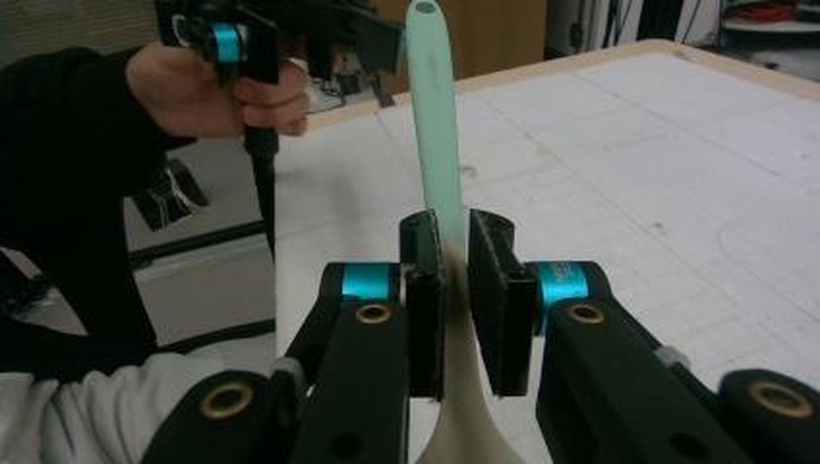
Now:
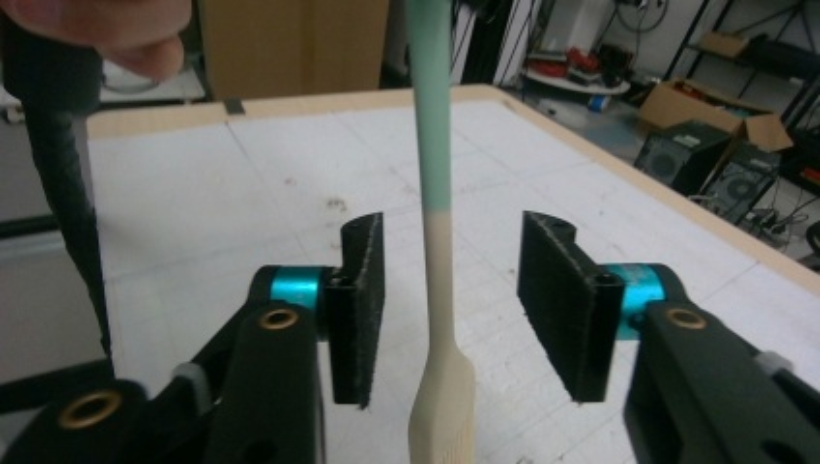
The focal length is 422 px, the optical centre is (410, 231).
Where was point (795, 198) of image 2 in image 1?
out of view
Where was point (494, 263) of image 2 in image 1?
[635, 217]
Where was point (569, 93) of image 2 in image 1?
[800, 37]
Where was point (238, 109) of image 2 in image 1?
[390, 101]
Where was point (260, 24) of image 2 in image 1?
hidden
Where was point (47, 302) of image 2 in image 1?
[268, 284]
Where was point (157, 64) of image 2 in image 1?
moved
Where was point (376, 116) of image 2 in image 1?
[515, 88]
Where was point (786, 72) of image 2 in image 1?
out of view
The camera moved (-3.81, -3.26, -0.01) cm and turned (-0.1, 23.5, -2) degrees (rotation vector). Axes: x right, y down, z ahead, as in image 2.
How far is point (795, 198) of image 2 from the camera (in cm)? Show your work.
Same point in image 1: out of view, so can't triangulate
Depth ≈ 217.5 cm
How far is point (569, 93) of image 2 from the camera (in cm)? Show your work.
Same point in image 1: (800, 37)
Lens distortion: small
Corrected for the turn = (800, 37) rotated by (0.1, -23.5, 2) degrees = (562, 88)
Parallax in x = 562 − 569 = -7 px, too small to triangulate
Depth ≈ 279.5 cm
